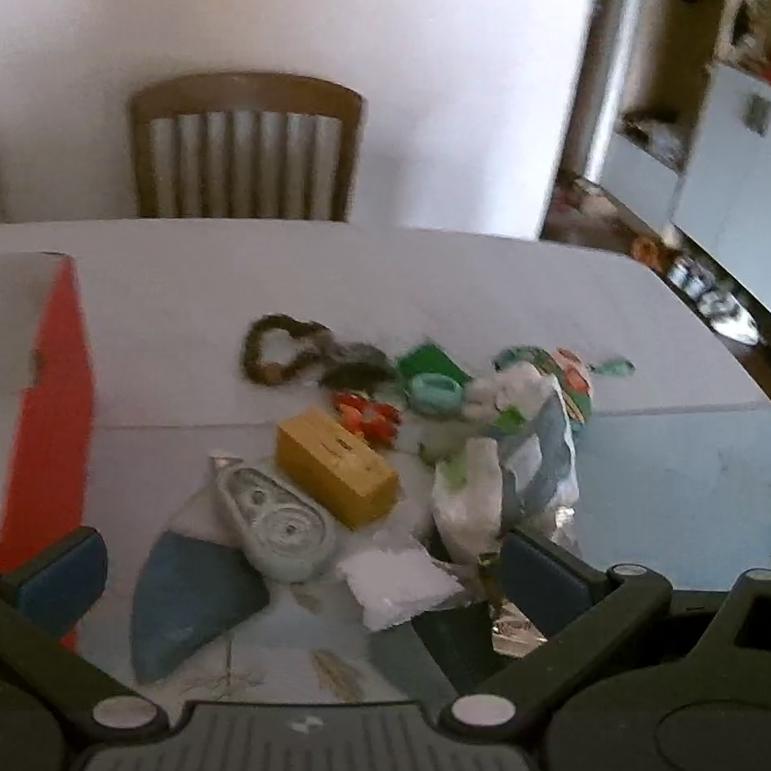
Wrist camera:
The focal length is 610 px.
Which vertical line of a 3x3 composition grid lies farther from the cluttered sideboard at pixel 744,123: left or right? left
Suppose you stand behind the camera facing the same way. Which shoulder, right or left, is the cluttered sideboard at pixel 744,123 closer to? right
